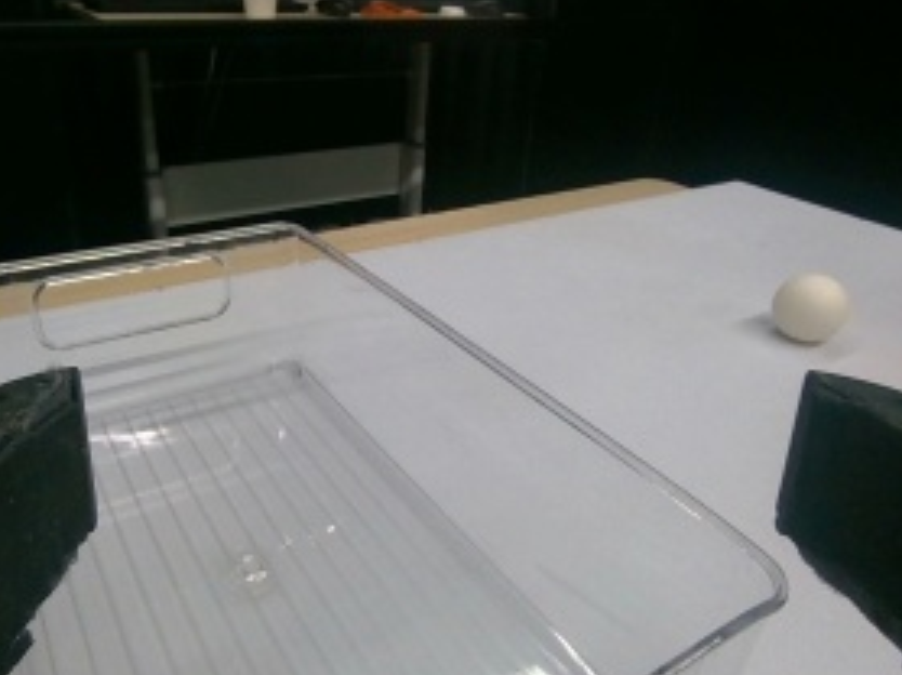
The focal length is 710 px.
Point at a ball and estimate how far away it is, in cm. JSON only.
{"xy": [809, 306], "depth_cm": 40.3}
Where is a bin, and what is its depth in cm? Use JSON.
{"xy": [335, 527], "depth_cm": 27.7}
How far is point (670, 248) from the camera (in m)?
0.567
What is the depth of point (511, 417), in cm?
23.0
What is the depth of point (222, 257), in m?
0.332
